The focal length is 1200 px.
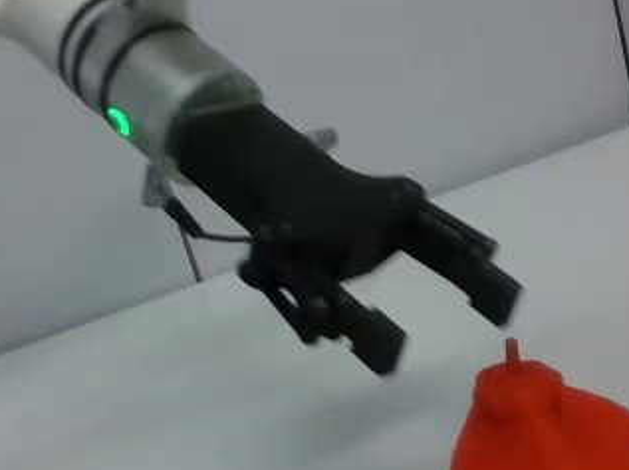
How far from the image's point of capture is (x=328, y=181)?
50.1 centimetres

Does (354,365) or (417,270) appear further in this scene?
(417,270)

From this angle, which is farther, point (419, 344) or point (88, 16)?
point (419, 344)

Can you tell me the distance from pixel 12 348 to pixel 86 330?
60 mm

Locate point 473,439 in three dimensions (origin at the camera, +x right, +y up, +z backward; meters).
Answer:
(0.062, -0.080, -0.469)

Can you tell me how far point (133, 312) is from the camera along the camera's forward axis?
0.920 m

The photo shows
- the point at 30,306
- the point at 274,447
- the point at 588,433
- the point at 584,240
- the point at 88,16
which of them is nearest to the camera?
the point at 588,433

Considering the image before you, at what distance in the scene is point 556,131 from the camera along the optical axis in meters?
1.018

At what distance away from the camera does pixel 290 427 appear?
645mm

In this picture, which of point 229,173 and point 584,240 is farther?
point 584,240

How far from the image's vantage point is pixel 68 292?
92.1 centimetres

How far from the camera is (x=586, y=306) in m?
0.691

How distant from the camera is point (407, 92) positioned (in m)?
0.971

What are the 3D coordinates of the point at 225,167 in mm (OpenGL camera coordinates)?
(-38, 29, -509)

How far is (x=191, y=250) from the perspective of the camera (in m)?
0.944

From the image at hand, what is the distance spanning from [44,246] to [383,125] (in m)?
0.285

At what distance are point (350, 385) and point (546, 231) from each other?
0.741ft

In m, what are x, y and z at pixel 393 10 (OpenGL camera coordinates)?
(0.062, 0.176, -0.952)

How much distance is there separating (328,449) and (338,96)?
0.409 meters

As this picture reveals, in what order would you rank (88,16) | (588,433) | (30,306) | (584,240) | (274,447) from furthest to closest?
(30,306), (584,240), (274,447), (88,16), (588,433)

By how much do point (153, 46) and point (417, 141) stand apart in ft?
1.559

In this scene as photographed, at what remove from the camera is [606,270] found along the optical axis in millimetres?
735

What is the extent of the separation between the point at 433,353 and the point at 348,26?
13.73 inches
